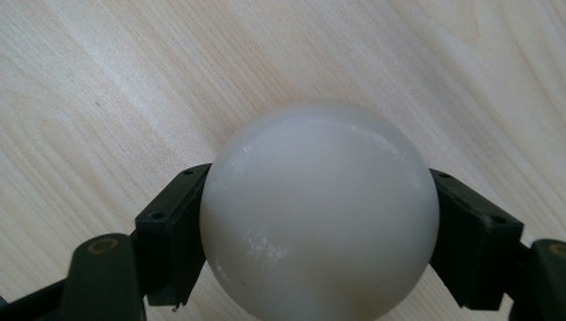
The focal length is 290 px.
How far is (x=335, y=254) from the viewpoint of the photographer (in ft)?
0.240

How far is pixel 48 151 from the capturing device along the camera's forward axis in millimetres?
126

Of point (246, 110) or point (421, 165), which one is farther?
point (246, 110)

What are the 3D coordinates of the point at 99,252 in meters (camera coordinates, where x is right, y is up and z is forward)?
(-0.040, -0.020, 0.062)

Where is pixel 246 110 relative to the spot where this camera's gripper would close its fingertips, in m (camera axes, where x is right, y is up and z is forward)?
(-0.024, 0.028, 0.013)

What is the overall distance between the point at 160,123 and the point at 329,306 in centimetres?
9.9

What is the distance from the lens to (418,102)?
0.415ft

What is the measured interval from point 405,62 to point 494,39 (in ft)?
0.130

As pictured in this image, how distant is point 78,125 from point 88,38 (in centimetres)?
3.7

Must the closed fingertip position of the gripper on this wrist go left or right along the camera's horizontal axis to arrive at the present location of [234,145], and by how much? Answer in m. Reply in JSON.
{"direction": "left", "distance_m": 0.021}

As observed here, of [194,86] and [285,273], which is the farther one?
[194,86]

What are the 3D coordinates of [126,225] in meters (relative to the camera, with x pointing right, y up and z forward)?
(-0.071, -0.030, 0.131)

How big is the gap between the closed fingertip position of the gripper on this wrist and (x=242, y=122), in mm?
38

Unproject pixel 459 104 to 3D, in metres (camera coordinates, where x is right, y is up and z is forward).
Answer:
(0.078, 0.024, 0.127)

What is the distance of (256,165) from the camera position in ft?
0.240

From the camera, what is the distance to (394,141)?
7.4cm

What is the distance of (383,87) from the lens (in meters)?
0.126

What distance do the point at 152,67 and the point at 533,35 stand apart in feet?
0.536

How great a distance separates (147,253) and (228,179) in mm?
25

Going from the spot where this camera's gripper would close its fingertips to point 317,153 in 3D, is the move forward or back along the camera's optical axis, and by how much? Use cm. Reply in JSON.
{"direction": "back", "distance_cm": 4.1}

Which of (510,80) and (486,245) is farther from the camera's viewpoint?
(510,80)

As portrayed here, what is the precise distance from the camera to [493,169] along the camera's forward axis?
131mm

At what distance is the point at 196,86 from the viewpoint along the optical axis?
0.408 feet

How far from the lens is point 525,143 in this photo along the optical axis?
13.0 cm
